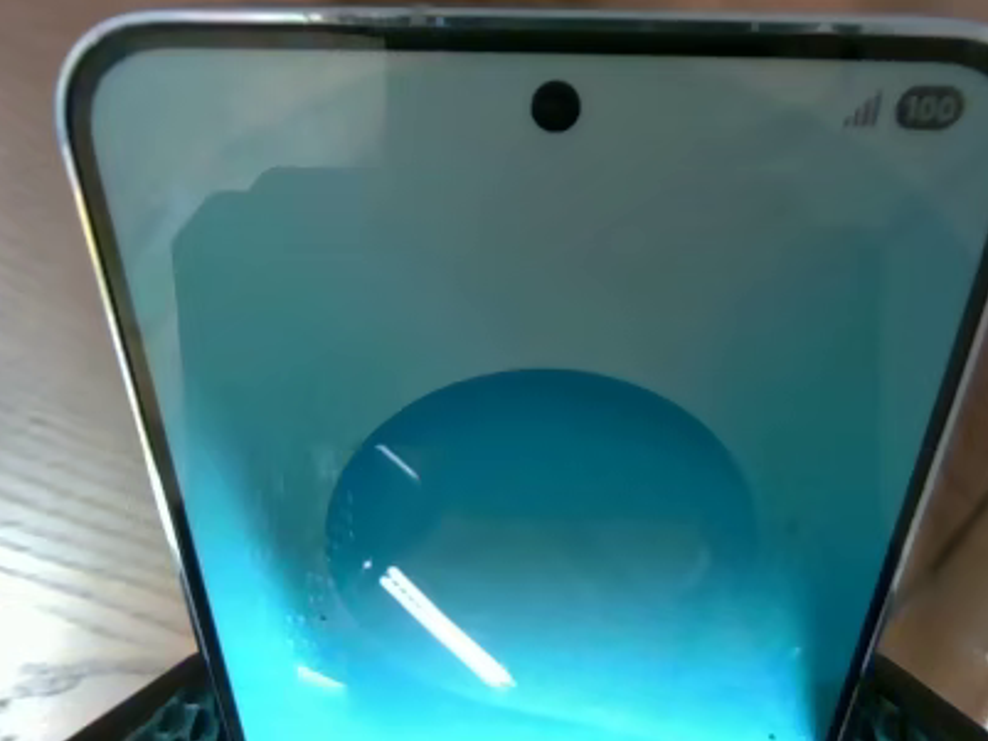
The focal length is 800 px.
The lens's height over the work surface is 9.3 inches.
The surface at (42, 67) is 0.0 inches above the work surface.
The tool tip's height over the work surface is 6.8 inches.
